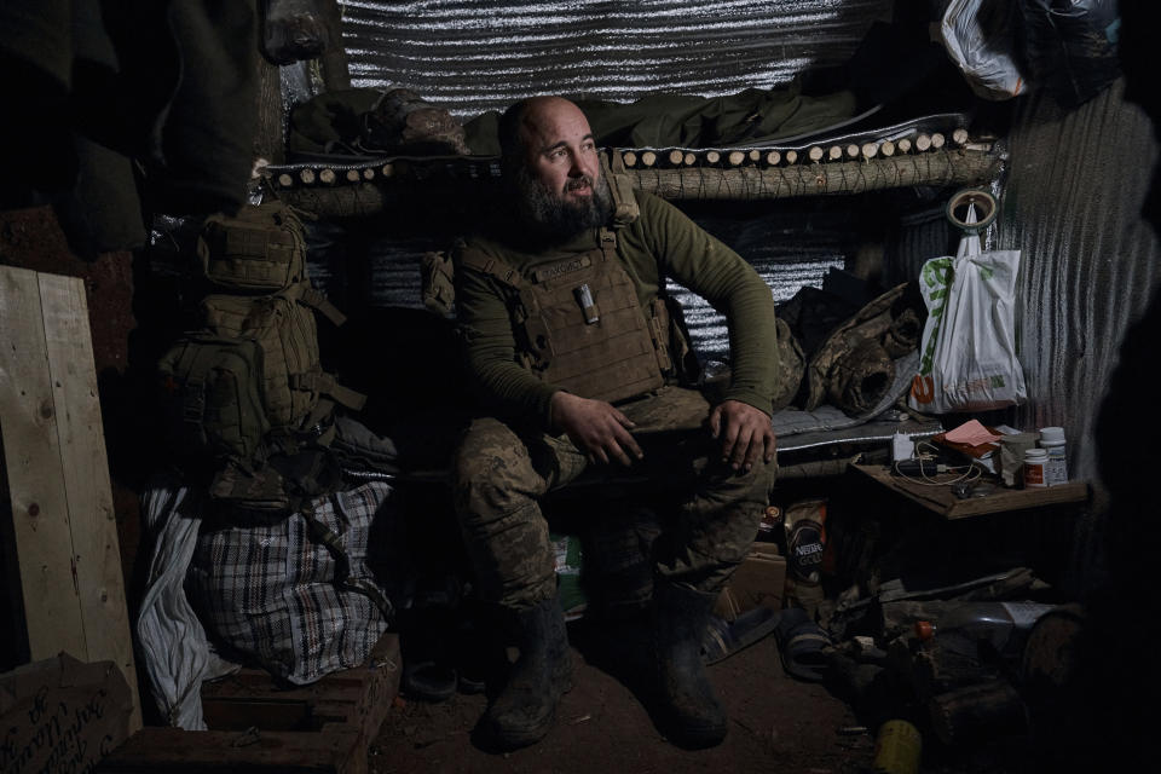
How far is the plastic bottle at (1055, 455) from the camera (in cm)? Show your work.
Edge pixels: (1050, 426), (1060, 483)
Physical size: about 22.6 cm
Apparent size = sqrt((1060 - 1050)^2 + (483 - 426)^2) = 58 px
Focal length: about 690 px
Depth = focal length * physical size / apparent size = 690 * 22.6 / 58 = 268.9 cm
